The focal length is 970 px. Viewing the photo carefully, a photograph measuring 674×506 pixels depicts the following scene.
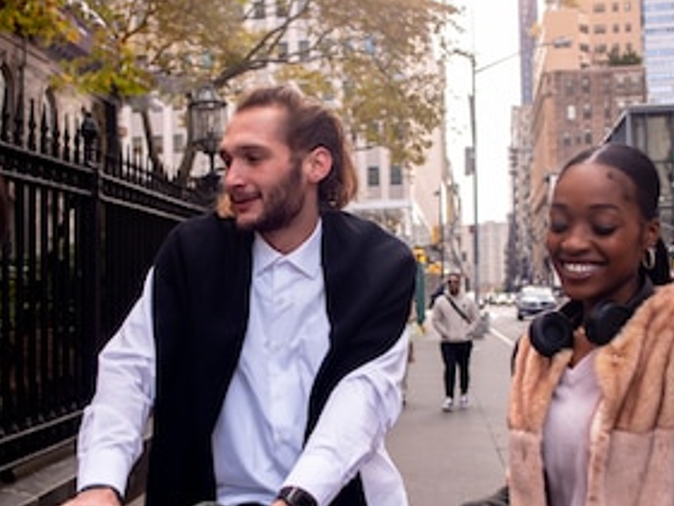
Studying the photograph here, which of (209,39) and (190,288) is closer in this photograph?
(190,288)

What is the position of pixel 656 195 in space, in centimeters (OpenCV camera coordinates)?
(68, -12, 212)

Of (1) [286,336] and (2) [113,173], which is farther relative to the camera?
(2) [113,173]

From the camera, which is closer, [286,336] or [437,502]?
[286,336]

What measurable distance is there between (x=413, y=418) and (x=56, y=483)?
7.89 metres

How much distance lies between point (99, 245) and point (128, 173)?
113 centimetres

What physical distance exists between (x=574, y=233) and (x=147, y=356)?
99 cm

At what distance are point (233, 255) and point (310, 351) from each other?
11.3 inches

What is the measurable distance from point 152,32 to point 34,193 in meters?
15.9

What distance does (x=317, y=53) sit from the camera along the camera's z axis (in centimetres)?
2138

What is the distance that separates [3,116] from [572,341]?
452cm

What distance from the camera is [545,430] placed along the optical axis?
210 cm

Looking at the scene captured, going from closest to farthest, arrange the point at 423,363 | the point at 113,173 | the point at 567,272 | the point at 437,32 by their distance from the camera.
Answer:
the point at 567,272
the point at 113,173
the point at 437,32
the point at 423,363

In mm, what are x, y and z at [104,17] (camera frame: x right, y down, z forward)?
(-4244, -4257, 17785)

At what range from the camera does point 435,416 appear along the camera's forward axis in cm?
1357

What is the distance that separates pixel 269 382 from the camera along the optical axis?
217 cm

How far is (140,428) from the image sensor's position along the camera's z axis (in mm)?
2110

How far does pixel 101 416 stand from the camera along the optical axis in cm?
210

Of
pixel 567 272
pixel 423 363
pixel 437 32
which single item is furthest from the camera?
pixel 423 363

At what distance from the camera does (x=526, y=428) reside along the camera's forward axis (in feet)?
6.88

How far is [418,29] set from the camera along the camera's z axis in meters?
18.7

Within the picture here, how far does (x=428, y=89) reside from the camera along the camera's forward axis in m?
20.0

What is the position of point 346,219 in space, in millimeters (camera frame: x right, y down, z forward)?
(21, -79, 2368)
